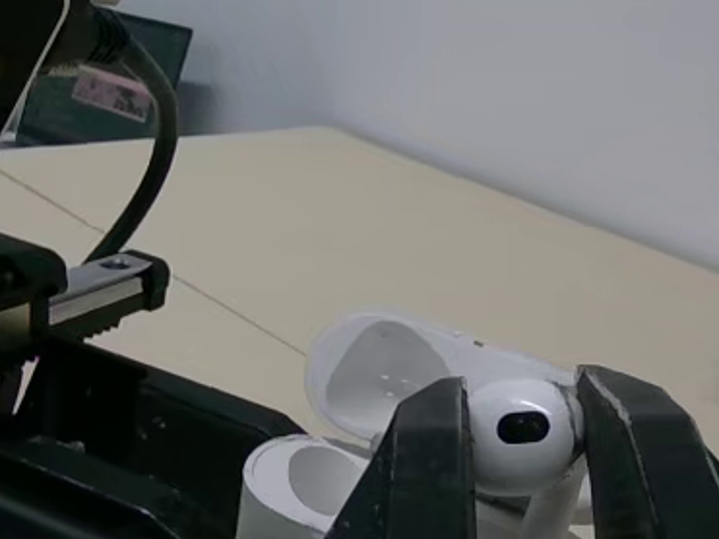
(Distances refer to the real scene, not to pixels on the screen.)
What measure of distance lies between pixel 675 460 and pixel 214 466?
8.0 cm

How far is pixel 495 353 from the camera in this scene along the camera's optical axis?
11.5 cm

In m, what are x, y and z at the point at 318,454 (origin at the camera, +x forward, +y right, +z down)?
(0.114, -0.006, 0.028)

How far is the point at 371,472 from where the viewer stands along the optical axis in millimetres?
76

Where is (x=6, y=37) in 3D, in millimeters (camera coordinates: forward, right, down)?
(121, -51, -33)

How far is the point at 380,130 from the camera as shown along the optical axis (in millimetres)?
851

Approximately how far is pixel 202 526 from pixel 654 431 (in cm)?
5.8

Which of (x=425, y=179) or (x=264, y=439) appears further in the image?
(x=425, y=179)

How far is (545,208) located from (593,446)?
692 millimetres

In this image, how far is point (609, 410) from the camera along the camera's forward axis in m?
0.08

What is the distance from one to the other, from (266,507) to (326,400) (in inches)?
1.41

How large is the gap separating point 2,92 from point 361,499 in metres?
0.09

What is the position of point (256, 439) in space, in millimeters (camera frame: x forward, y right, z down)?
(124, -16, 27)

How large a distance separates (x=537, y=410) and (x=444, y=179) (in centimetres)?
65.9

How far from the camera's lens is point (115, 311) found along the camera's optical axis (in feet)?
0.56

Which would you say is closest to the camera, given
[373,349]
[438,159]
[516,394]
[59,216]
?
[516,394]

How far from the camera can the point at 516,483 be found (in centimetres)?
8.7

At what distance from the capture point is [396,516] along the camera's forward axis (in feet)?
0.22

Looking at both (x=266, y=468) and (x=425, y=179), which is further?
(x=425, y=179)

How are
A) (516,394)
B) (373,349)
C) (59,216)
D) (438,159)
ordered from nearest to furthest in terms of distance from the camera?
(516,394), (373,349), (59,216), (438,159)

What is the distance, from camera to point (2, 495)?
104 millimetres

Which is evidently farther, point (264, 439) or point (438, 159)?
point (438, 159)

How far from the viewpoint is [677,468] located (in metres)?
0.07
